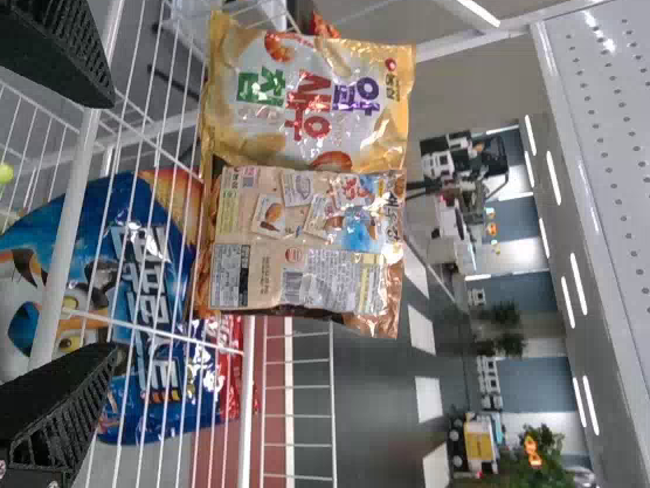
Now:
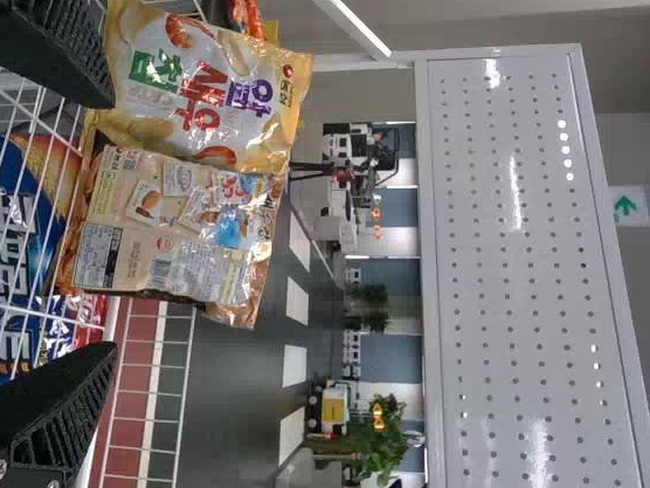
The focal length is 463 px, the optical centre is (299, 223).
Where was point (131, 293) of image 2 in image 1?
[266, 310]
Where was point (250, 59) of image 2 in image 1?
[350, 60]
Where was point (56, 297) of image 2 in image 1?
[196, 323]
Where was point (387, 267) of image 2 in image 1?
[513, 284]
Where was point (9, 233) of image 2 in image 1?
[147, 264]
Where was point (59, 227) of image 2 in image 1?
[190, 254]
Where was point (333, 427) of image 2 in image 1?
[482, 465]
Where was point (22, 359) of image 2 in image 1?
[172, 388]
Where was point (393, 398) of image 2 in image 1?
[546, 429]
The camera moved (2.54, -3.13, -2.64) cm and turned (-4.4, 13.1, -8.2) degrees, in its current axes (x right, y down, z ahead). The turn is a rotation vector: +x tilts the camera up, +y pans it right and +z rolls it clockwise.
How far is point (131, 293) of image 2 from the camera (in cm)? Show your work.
Match in image 1: (266, 310)
Lens distortion: small
With the camera's turn undone = (266, 310) rotated by (4.4, -13.1, 8.2) degrees = (147, 263)
Shift in y = 263 − 293 = -30 px
Pixels from centre = 263 − 223 = 40 px
Depth = (focal length × move down − pixels from centre × move ahead) ÷ shift = (463 × (-3.13) − 40 × (-2.64)) ÷ (-30) = (-1449.19 − (-105.6)) ÷ (-30) = -1343.59 ÷ (-30) = 44.8 cm
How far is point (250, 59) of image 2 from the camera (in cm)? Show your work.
Match in image 1: (350, 60)
Lens distortion: small
With the camera's turn undone = (350, 60) rotated by (4.4, -13.1, 8.2) degrees = (270, 21)
Shift in y = 21 − 59 = -38 px
Pixels from centre = 21 − 223 = -202 px
Depth = (focal length × move down − pixels from centre × move ahead) ÷ shift = (463 × (-3.13) − (-202) × (-2.64)) ÷ (-38) = (-1449.19 − 533.28) ÷ (-38) = -1982.47 ÷ (-38) = 52.2 cm
